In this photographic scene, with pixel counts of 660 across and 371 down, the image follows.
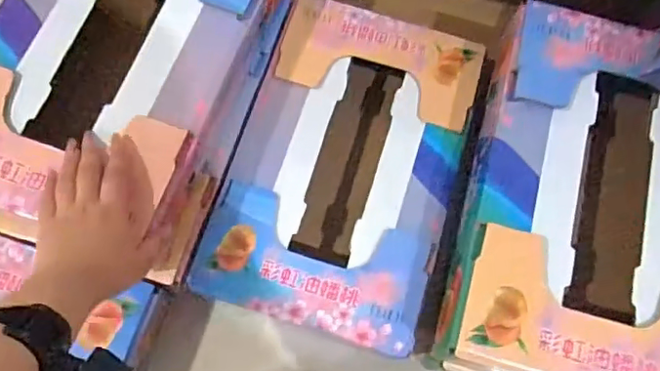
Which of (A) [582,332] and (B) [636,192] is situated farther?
(B) [636,192]

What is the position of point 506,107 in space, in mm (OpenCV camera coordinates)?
(184, -81, 587)

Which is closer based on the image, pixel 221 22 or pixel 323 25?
pixel 221 22

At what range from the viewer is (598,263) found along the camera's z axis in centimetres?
61.4

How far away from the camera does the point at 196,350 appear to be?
0.685 metres

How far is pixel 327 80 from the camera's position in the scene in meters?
0.688

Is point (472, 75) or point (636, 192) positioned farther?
point (472, 75)

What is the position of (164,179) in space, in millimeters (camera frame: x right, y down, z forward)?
(-157, -6, 538)

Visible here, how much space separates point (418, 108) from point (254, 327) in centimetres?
33.2

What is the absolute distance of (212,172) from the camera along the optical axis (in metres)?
0.643

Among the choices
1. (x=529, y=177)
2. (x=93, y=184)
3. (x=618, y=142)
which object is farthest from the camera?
(x=618, y=142)

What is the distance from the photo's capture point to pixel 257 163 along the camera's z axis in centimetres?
65.8

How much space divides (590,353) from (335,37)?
1.469ft

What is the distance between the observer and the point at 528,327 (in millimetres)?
523

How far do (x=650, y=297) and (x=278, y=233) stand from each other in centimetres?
37.8

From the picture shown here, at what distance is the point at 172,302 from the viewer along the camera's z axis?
692 millimetres

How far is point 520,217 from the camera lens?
55.5 cm

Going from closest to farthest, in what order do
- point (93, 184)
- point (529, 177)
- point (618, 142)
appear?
1. point (93, 184)
2. point (529, 177)
3. point (618, 142)

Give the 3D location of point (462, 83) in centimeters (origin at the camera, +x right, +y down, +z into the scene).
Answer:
(16.2, -12.5, 69.2)

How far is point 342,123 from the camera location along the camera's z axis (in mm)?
748

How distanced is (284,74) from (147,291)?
0.293m

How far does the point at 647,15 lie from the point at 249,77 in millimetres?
447

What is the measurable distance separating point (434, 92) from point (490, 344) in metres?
0.312
